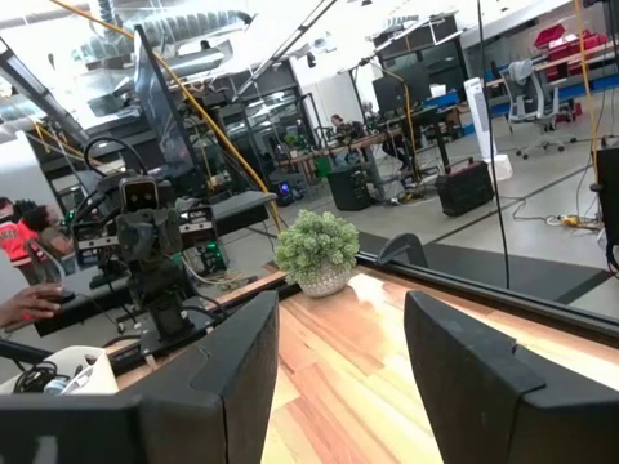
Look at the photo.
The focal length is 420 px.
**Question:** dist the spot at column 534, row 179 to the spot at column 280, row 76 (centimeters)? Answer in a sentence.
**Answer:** Going straight from the spot at column 534, row 179 to the spot at column 280, row 76 covers 309.4 centimeters.

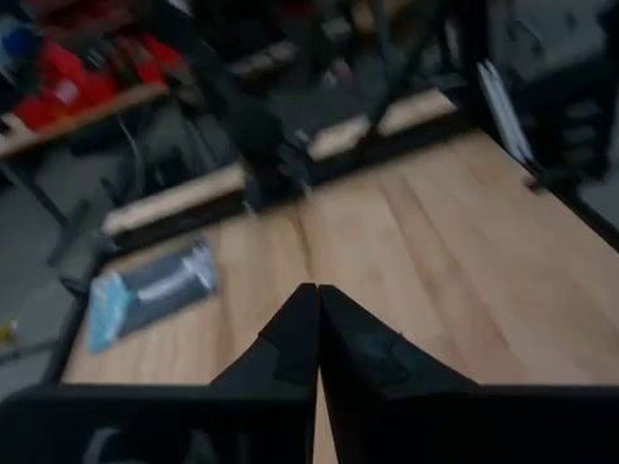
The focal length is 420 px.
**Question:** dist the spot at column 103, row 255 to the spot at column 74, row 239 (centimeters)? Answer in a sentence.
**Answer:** Going straight from the spot at column 103, row 255 to the spot at column 74, row 239 covers 242.4 centimeters.

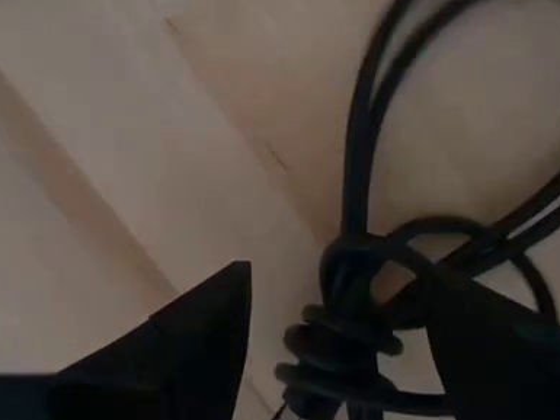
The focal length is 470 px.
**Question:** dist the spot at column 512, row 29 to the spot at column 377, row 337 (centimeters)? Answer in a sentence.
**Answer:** Going straight from the spot at column 512, row 29 to the spot at column 377, row 337 covers 9.7 centimeters.

